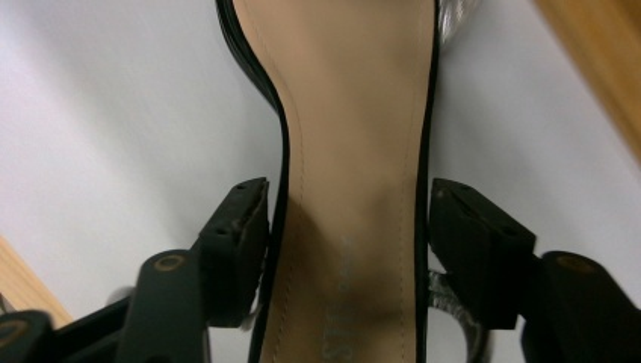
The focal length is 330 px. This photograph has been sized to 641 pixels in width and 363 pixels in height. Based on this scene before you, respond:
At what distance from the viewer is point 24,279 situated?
13.7cm

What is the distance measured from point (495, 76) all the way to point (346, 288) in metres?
0.118

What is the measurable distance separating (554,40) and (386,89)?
101 millimetres

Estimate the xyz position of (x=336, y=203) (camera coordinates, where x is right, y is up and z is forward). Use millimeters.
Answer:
(4, -6, 86)

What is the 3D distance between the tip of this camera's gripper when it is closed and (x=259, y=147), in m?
0.048

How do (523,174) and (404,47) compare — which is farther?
(523,174)

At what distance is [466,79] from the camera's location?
142 mm

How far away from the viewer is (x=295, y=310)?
0.261 feet

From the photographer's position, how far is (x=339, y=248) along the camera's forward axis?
8.3 centimetres

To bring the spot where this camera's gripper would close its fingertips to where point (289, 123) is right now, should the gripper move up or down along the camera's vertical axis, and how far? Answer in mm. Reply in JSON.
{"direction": "up", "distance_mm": 23}

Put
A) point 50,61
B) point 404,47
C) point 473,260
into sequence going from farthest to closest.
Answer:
point 50,61, point 404,47, point 473,260

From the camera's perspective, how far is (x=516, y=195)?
5.76 inches

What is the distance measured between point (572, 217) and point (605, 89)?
0.184 ft

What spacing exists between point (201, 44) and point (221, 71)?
0.014 m

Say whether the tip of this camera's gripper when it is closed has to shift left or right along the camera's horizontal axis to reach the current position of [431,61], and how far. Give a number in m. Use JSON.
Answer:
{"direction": "right", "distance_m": 0.025}

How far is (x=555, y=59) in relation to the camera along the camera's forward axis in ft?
0.470

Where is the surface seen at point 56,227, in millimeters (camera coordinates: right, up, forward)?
(-110, -19, 137)

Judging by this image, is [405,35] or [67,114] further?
[67,114]

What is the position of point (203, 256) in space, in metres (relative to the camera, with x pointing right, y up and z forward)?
(-0.024, -0.016, 0.069)

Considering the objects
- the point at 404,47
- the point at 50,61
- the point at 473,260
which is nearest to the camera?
the point at 473,260

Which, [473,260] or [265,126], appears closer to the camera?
[473,260]

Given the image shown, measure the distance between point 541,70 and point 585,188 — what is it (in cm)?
5.7

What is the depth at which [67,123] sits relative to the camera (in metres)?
0.134

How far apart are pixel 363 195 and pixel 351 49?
0.044m

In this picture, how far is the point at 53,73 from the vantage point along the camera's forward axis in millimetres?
133

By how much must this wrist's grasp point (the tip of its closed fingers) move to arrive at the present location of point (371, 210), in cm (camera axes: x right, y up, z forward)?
(0.5, -0.1, -2.6)

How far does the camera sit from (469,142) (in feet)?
0.471
